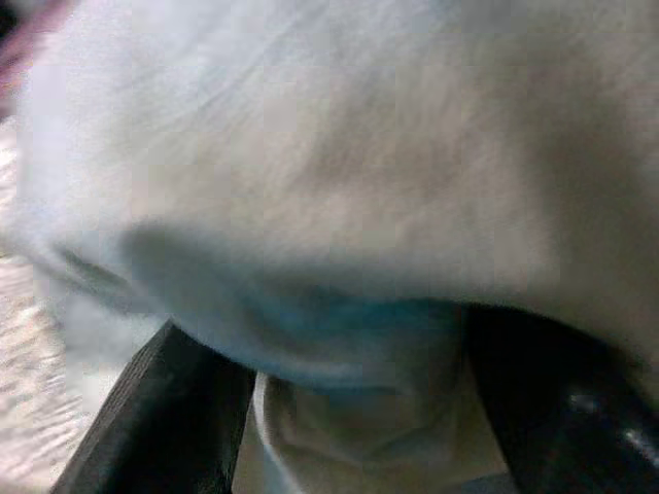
the spot at (457, 428) depth (from camera): 8.4 cm
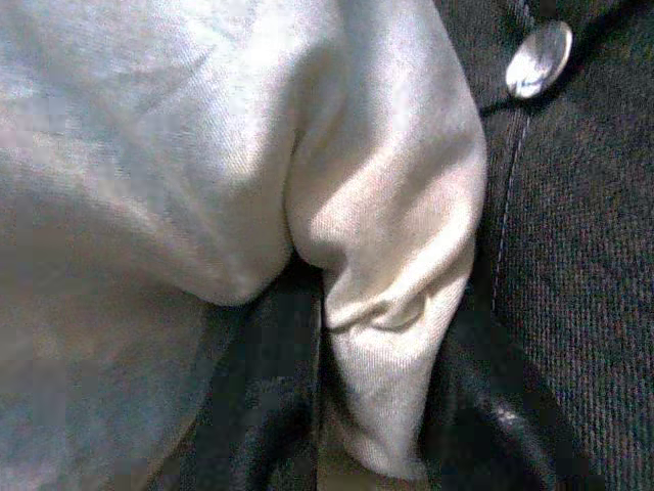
the spot at (406, 310) depth (from camera): 6.5 cm
